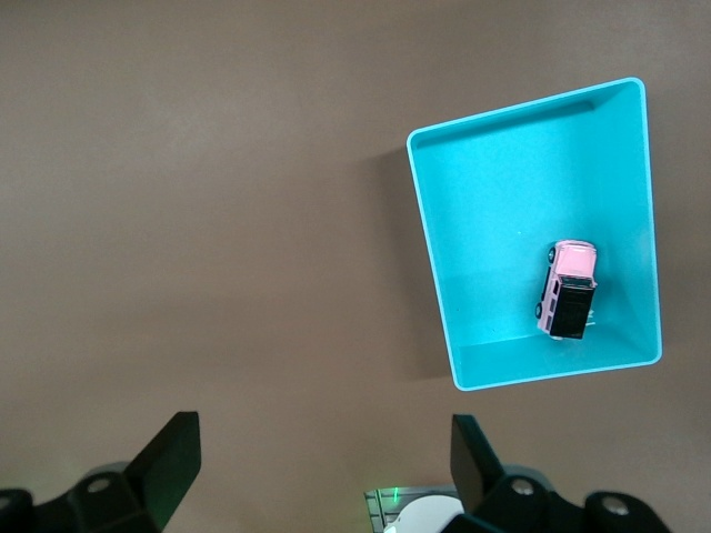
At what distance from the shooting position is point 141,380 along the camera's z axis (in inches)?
27.74

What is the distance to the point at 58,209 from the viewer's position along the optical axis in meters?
0.638

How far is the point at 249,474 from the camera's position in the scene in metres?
0.733

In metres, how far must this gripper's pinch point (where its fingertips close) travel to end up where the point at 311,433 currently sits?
0.574

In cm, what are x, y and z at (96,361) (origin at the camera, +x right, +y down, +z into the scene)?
(-43.3, 15.4, 70.5)

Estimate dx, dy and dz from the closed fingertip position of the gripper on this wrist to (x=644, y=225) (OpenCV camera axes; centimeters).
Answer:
(32.2, -10.6, 29.9)

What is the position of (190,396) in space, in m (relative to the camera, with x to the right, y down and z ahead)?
(-0.275, 0.212, 0.703)

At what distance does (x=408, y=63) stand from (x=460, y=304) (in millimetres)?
324

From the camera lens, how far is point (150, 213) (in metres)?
0.623

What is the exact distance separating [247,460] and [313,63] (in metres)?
0.626

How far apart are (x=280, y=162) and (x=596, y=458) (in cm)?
63.8

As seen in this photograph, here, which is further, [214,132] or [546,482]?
[546,482]

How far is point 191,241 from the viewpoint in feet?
2.058

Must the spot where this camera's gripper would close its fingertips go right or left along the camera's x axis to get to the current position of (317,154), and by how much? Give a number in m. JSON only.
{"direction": "left", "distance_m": 0.044}

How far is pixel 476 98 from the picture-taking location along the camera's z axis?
53.1 cm

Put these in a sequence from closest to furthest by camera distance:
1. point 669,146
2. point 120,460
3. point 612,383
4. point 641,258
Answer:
point 641,258 < point 669,146 < point 612,383 < point 120,460

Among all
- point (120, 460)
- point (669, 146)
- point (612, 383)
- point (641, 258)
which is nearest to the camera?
point (641, 258)

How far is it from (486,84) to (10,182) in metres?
0.691

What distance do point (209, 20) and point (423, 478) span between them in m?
0.735

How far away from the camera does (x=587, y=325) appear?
58.9cm

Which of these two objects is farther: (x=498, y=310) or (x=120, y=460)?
(x=120, y=460)

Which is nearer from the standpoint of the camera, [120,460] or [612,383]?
[612,383]

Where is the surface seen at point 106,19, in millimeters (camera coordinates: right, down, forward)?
(-329, -325, 556)

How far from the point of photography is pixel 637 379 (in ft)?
1.984

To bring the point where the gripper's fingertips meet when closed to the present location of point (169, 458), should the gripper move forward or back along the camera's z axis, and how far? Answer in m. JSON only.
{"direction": "back", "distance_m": 0.038}

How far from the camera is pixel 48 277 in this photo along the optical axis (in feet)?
2.202

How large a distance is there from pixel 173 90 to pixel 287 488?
2.122ft
